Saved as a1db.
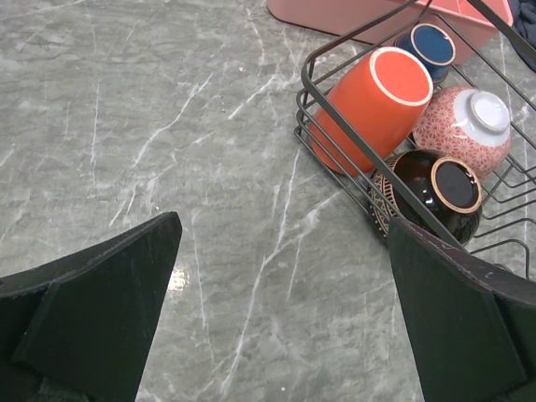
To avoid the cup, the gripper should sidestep left.
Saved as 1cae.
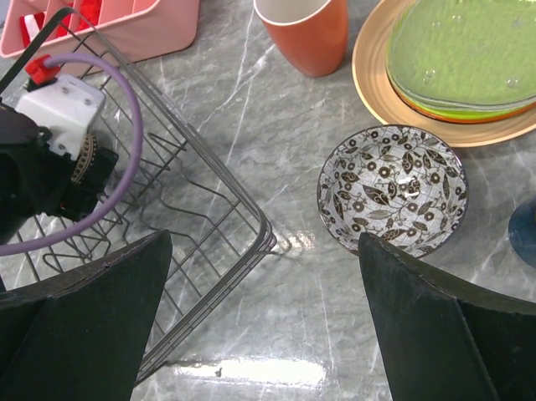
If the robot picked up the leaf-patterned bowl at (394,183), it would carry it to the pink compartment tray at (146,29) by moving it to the left in the frame.
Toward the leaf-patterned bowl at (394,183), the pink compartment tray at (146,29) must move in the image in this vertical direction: down.
